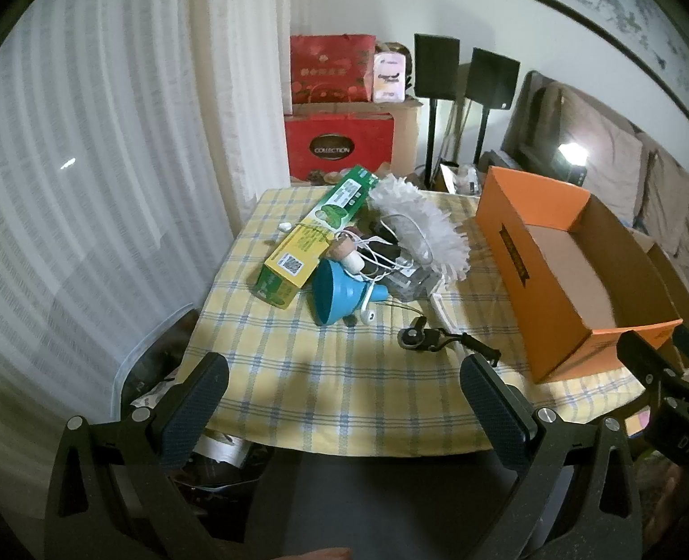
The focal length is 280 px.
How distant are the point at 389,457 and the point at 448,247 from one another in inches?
7.94

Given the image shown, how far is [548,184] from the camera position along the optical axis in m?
0.342

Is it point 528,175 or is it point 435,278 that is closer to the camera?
point 435,278

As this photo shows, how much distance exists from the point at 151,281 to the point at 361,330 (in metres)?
0.394

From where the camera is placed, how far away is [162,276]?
16.96 inches

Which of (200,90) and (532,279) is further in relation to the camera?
(200,90)

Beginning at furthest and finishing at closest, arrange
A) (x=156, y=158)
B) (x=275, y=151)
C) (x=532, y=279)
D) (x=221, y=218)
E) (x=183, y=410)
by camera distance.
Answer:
(x=275, y=151)
(x=221, y=218)
(x=156, y=158)
(x=532, y=279)
(x=183, y=410)

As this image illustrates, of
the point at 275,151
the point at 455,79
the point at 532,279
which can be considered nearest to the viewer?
the point at 532,279

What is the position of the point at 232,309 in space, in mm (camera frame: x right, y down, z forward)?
(-125, 33, 291)

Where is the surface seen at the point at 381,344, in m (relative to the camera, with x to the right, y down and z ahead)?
(0.035, 0.062, 0.258)

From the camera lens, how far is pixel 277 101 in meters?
0.488

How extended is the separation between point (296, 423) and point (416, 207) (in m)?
0.251

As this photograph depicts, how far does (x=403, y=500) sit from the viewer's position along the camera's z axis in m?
0.168

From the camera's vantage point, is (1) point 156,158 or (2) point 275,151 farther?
(2) point 275,151

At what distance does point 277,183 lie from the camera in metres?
0.598

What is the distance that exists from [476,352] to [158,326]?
1.700 ft

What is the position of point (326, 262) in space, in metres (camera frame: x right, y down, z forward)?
(-0.017, -0.016, 0.262)

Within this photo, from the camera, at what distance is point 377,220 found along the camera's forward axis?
1.103 ft

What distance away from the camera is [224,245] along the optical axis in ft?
1.737

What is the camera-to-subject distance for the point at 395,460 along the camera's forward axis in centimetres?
19.2

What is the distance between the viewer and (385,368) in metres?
0.240

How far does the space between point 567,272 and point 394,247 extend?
0.287m
